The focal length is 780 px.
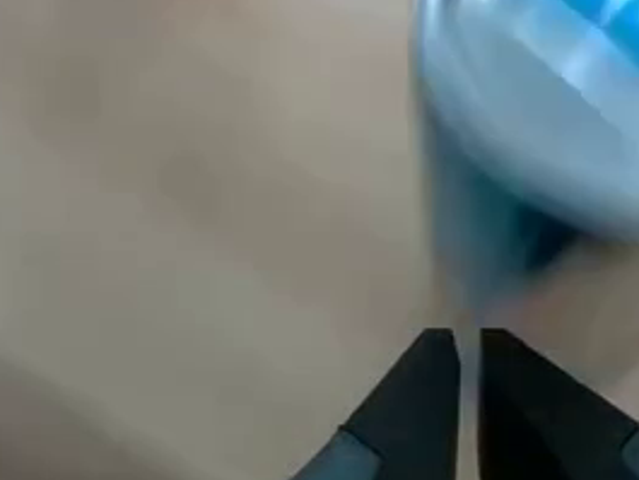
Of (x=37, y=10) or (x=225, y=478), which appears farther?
(x=37, y=10)

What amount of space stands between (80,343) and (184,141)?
0.212 feet

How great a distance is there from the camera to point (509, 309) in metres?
0.205

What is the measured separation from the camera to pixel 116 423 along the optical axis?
0.693ft

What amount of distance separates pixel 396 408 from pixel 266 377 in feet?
0.439

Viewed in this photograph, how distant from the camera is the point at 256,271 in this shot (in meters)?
0.220

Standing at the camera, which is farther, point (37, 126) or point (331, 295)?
point (37, 126)

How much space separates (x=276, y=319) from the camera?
0.215 metres

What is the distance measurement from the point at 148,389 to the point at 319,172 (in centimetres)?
7.5

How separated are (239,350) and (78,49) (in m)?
0.112

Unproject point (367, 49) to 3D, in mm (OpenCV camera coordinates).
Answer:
(15, -58, 239)

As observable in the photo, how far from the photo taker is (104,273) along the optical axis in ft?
0.743

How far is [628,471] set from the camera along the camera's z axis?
6.4 centimetres

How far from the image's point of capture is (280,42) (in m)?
0.245

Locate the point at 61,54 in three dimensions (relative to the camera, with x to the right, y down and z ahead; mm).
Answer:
(-79, -58, 254)

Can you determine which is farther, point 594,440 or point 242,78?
point 242,78

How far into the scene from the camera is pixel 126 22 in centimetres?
25.5
